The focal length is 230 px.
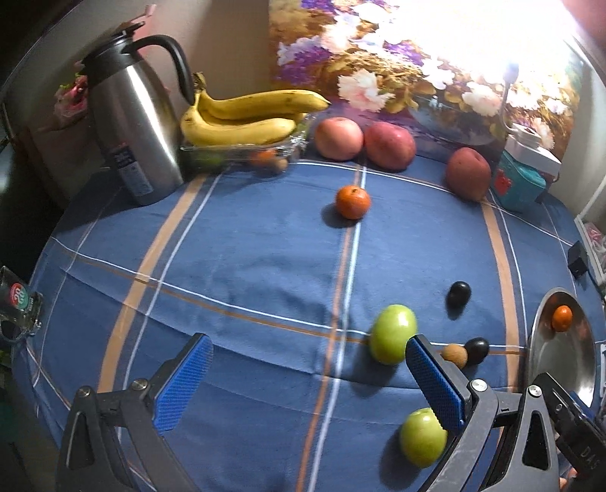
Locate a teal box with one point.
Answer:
[521,187]

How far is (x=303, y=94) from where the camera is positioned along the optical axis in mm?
244

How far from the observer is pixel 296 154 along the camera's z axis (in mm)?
305

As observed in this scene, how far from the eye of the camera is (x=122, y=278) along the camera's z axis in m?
0.226

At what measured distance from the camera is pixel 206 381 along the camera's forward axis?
0.174 m

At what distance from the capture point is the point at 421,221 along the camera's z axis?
25.7cm

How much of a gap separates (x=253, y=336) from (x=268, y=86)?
0.374 metres

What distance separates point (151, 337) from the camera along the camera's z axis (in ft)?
0.629

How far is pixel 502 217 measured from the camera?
265 millimetres

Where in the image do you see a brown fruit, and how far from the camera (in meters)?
(453, 355), 0.163 meters

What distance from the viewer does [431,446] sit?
11.5 cm

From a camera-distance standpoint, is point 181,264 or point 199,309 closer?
point 199,309

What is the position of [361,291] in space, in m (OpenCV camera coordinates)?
(0.052, 0.024, 0.216)

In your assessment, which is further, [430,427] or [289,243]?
[289,243]

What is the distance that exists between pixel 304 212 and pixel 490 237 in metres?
0.258

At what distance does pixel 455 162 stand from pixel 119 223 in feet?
1.695

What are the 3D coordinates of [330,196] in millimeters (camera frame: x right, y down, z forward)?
(29, -86, 278)

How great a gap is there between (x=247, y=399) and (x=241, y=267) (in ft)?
0.421

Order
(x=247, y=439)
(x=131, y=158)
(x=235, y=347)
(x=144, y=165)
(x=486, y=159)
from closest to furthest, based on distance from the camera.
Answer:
1. (x=247, y=439)
2. (x=235, y=347)
3. (x=131, y=158)
4. (x=144, y=165)
5. (x=486, y=159)

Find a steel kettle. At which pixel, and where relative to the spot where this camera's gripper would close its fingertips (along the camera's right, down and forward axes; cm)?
(133, 129), offset (-22.1, -20.9, 6.3)

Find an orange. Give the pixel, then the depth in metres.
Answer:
(352,201), 0.242 metres
